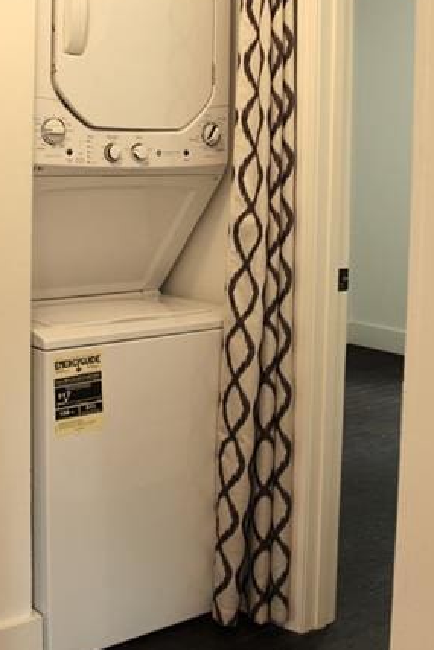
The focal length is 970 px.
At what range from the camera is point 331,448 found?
2.80 metres

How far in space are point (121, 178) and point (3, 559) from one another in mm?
1040

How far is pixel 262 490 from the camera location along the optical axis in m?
2.79

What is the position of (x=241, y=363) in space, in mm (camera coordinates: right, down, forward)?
(67, 103, 2711)

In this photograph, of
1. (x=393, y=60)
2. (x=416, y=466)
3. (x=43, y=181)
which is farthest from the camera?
(x=393, y=60)

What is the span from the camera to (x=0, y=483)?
2452mm

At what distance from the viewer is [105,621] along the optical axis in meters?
2.66

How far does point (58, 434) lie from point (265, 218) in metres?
0.80

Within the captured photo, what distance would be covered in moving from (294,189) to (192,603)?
120 cm

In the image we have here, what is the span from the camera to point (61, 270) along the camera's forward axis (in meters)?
2.77

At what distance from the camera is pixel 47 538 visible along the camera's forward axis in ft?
8.31

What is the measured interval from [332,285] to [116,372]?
64 centimetres

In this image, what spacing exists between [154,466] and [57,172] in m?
0.84

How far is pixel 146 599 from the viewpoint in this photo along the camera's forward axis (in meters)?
2.75

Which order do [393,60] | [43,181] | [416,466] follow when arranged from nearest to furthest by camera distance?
[416,466]
[43,181]
[393,60]

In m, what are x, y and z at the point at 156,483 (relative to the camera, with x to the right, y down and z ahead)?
(-0.17, 0.43, 2.72)

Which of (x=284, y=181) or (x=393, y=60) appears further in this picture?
(x=393, y=60)

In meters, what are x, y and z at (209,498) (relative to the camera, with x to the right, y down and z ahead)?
(-0.02, 0.49, 2.84)

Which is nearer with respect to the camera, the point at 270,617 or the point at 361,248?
the point at 270,617

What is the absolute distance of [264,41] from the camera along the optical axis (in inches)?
102

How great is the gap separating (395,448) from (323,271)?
1962mm

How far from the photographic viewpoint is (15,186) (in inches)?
92.4

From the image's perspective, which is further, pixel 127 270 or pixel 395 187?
pixel 395 187
